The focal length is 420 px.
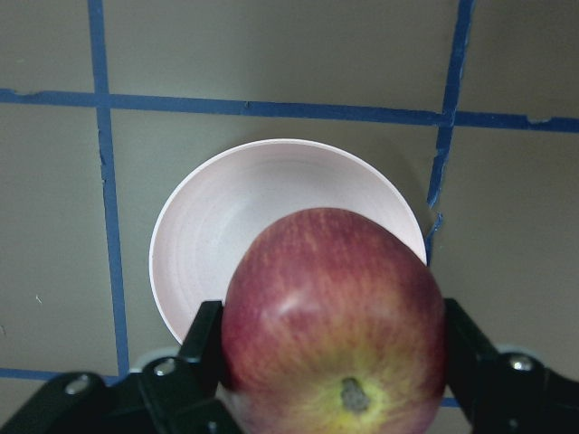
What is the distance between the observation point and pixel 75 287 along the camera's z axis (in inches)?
13.37

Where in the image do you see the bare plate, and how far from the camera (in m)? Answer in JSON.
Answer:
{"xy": [226, 217], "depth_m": 0.310}

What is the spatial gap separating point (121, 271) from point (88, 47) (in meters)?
0.165

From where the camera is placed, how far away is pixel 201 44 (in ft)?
0.924

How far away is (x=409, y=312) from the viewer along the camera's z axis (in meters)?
0.114

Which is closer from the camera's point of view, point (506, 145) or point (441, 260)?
point (506, 145)

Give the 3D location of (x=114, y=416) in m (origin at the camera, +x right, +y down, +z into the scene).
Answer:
(-0.042, 0.046, 0.097)

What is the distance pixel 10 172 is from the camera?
12.30 inches

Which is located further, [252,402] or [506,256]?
[506,256]

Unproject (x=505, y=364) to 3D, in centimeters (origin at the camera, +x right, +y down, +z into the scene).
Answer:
(5.2, 3.8, 10.6)

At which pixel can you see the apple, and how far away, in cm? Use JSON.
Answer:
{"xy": [334, 317], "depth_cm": 10.9}

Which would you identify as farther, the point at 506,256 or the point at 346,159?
the point at 506,256

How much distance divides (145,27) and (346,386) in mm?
264

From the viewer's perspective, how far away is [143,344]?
35.4 cm

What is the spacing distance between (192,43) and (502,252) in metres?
0.269

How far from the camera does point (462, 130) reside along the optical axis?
293mm

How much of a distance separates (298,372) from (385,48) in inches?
9.21

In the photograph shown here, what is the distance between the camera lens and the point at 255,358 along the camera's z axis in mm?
113

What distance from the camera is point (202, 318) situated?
0.134 meters
